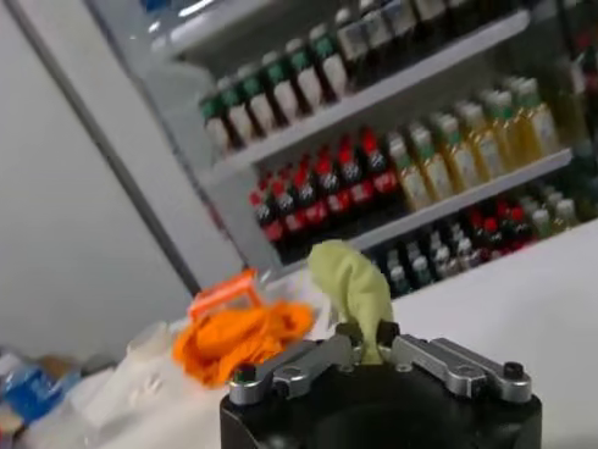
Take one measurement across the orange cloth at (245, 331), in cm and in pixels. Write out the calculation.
Physical size ≈ 23.1 cm
Edge pixels: (183, 366), (301, 302)
Apparent size = sqrt((301 - 183)^2 + (366 - 302)^2) = 134 px
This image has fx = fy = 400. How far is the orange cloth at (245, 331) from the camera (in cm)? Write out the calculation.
Distance = focal length * physical size / apparent size = 400 * 23.1 / 134 = 69.0 cm
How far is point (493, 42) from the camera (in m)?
0.981
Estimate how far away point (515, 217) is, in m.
1.125
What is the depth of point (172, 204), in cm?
182.0
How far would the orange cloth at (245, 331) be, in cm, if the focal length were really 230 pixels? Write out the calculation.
Distance = focal length * physical size / apparent size = 230 * 23.1 / 134 = 39.6 cm
